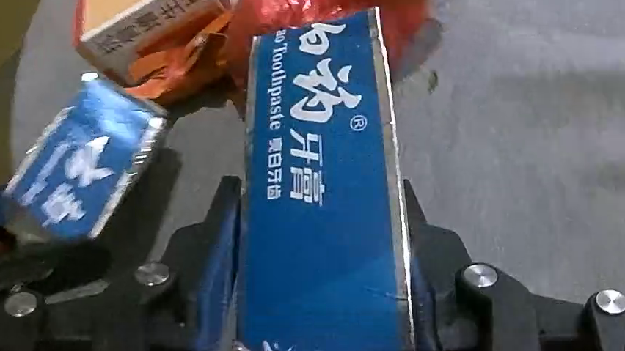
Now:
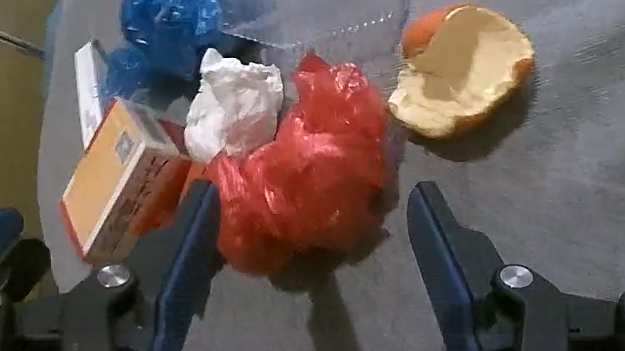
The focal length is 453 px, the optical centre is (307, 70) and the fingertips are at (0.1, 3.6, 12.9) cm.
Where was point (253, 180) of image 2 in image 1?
[300, 6]
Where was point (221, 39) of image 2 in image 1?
out of view
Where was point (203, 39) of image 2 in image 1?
out of view
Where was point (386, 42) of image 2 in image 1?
out of view
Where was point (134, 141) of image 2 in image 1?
out of view
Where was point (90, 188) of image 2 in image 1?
out of view
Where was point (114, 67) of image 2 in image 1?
out of view
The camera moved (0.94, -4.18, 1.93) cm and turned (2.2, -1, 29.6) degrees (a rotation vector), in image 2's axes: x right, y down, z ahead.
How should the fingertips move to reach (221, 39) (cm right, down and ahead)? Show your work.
In image 1: out of view, so can't triangulate
Depth ≈ 20.4 cm
Right of the camera ≈ -4.0 cm
Down from the camera ≈ -1.5 cm
Offset = (right, down, depth) - fingertips = (-4.0, -1.5, 20.4) - (0.1, 3.6, 12.9) = (-4.1, -5.1, 7.5) cm
Between the fingers? no
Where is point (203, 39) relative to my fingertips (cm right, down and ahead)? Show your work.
In image 1: out of view, so can't triangulate
Depth ≈ 20.2 cm
Right of the camera = (x - centre x) × depth / focal length = (203 - 307) × 20.2 / 453 = -4.6 cm
Down from the camera = (y - centre y) × depth / focal length = (39 - 70) × 20.2 / 453 = -1.4 cm
Offset = (right, down, depth) - fingertips = (-4.6, -1.4, 20.2) - (0.1, 3.6, 12.9) = (-4.7, -5.0, 7.3) cm
Between the fingers? no
